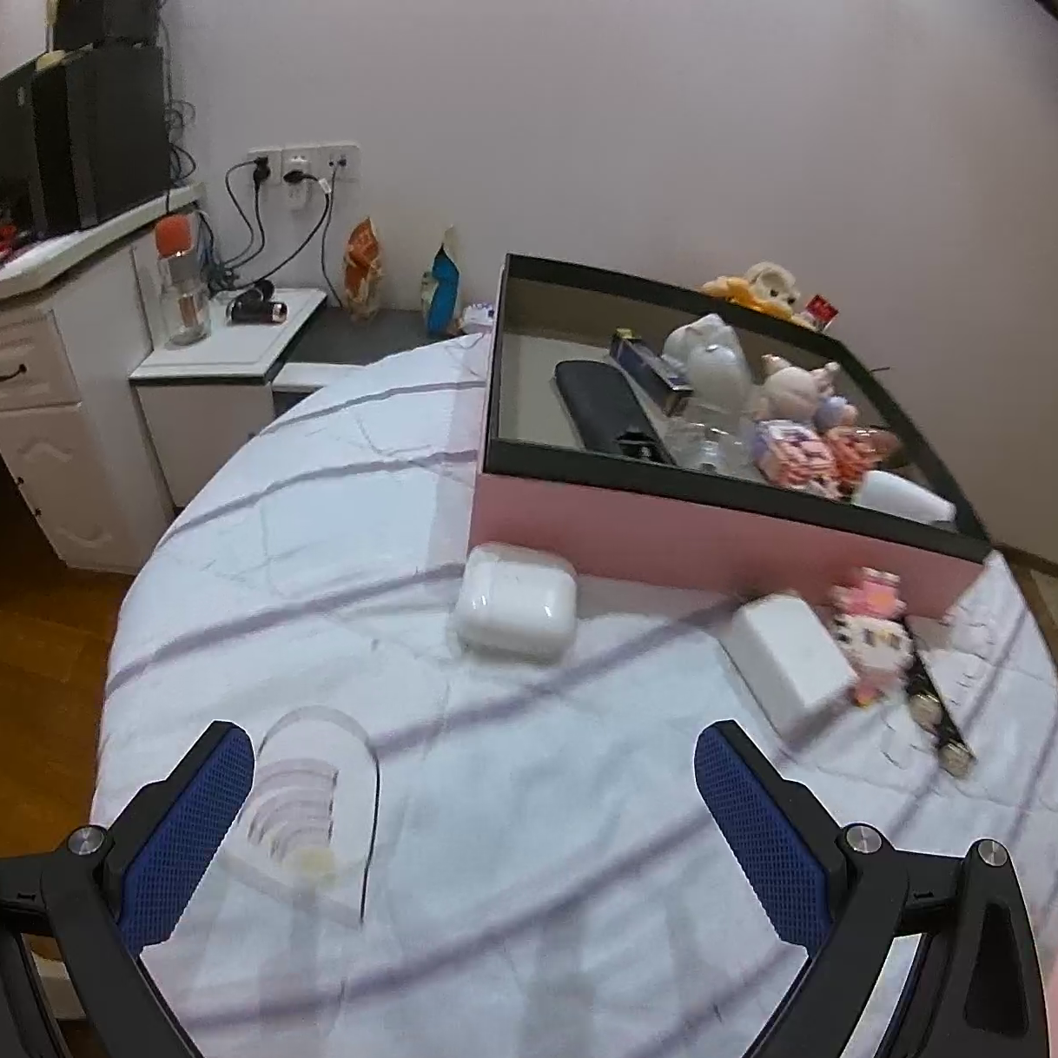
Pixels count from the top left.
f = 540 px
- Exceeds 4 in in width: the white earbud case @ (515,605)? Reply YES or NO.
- NO
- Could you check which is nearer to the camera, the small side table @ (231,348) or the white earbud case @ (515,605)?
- The white earbud case
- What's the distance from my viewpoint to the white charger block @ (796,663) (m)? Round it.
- 0.18 m
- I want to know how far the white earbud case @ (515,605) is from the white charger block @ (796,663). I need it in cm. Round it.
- 11 cm
